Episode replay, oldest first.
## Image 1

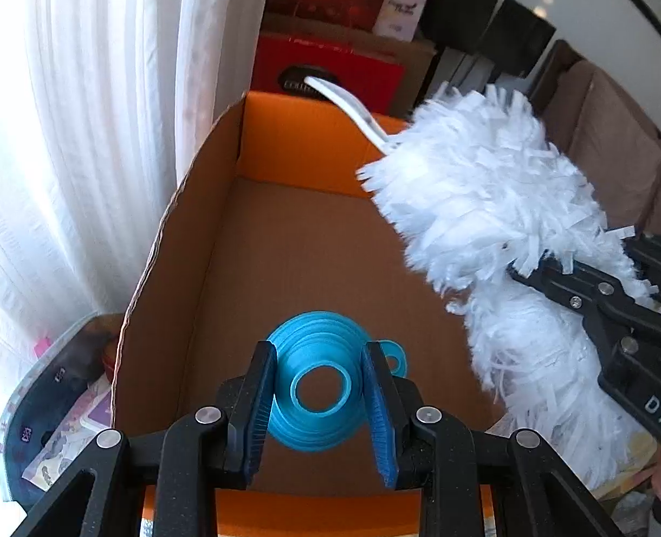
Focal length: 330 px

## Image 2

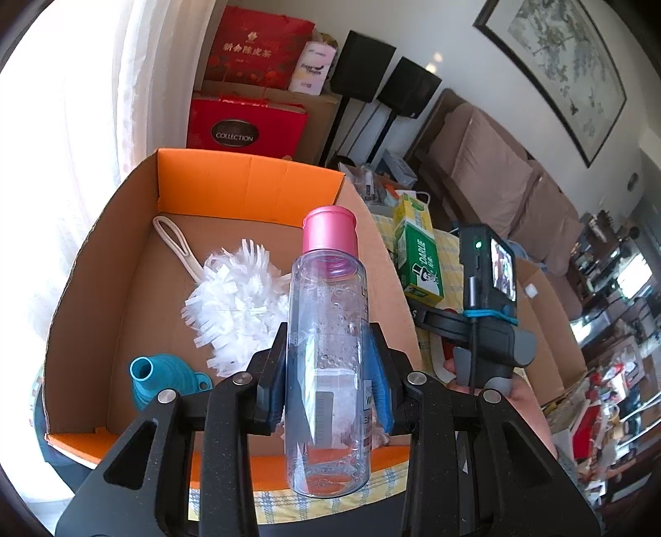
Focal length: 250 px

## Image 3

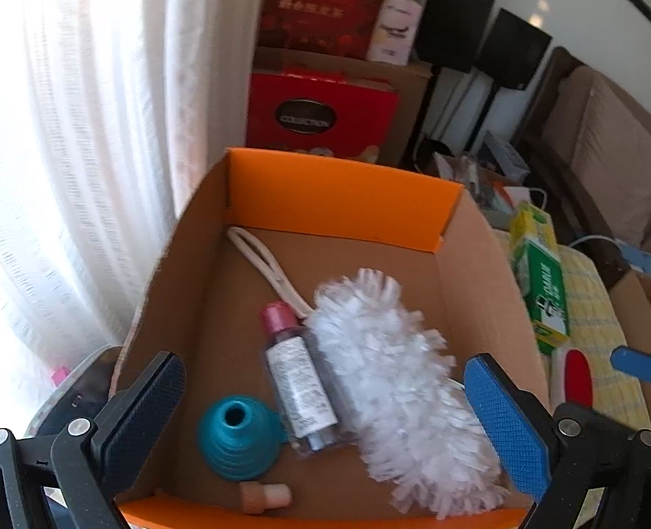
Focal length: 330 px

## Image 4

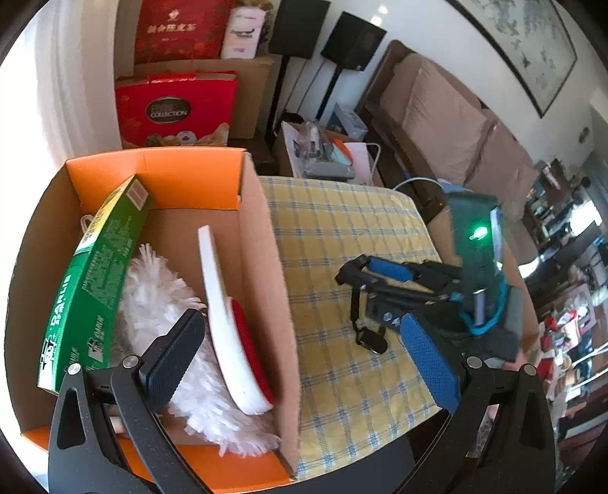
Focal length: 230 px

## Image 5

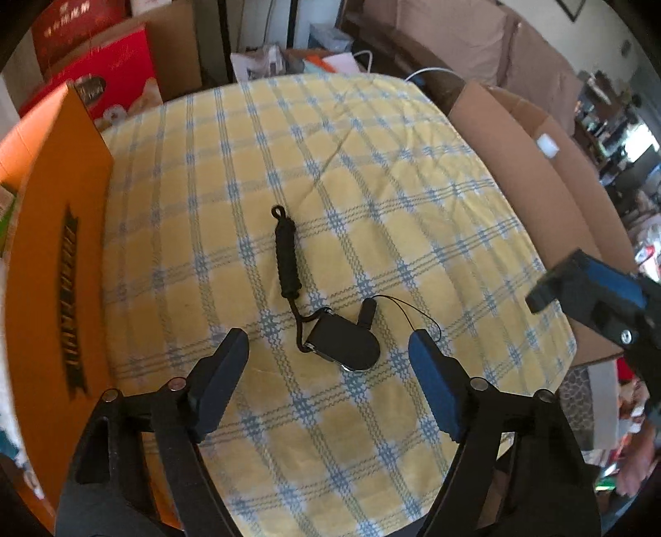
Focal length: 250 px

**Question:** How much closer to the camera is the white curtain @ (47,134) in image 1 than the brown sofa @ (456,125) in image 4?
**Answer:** 607 mm.

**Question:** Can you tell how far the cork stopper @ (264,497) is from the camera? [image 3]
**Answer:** 174 mm.

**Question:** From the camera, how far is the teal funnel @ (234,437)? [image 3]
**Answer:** 170 mm.

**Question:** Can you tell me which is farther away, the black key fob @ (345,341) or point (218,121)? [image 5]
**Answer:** Point (218,121).

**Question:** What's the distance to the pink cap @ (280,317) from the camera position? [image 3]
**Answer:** 255 mm.

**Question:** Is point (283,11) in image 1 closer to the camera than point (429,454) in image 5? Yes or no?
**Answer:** No.

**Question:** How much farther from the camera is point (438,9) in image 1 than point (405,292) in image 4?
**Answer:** 403 mm.

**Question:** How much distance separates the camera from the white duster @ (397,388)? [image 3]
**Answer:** 196 mm.

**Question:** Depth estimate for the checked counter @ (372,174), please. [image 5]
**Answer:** 181 mm.

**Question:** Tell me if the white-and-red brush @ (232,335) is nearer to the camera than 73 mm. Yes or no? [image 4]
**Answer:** No.

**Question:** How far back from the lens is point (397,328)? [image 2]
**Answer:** 200 mm.

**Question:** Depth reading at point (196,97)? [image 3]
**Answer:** 264 mm.

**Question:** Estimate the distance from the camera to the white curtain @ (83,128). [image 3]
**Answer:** 227 mm.

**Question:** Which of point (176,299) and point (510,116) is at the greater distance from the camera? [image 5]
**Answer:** Point (510,116).

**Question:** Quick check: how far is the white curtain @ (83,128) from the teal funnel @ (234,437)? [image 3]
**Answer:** 285 mm.

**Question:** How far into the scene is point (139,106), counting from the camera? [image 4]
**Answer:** 368 mm.

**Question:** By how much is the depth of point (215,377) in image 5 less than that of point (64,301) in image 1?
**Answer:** 235 mm.

